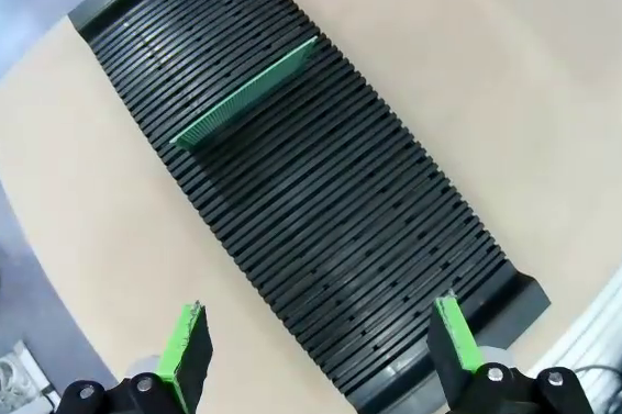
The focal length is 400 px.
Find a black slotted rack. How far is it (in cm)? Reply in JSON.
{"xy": [315, 188], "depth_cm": 31.4}
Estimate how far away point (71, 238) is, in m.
0.324
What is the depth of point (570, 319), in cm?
32.8
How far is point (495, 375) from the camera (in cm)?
9.3
